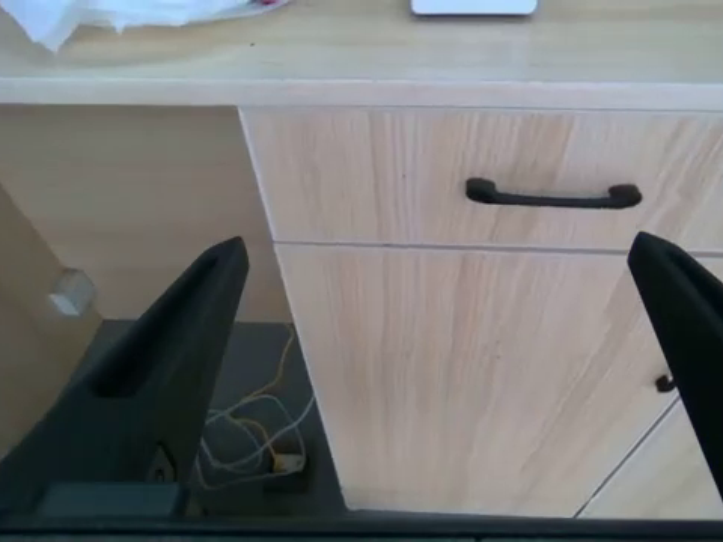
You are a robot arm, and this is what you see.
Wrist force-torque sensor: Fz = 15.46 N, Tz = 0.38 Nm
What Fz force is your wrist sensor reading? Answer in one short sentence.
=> My wrist sensor reads an Fz force of 15.46 N.
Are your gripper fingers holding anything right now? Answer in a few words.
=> No, nothing is held.
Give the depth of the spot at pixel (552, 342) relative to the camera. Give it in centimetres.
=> 53.7
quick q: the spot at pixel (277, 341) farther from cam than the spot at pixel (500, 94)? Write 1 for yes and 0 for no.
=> 1
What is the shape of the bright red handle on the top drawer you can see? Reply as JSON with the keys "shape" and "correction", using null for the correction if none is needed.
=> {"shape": "horizontal bar", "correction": "The handle is black, not bright red."}
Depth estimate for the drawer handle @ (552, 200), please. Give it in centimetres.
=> 35.5
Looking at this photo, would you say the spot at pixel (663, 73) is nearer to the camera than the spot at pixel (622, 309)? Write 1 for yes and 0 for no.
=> 1
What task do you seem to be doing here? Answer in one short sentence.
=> I seem to be approaching a wooden cabinet, perhaps to open its drawer.
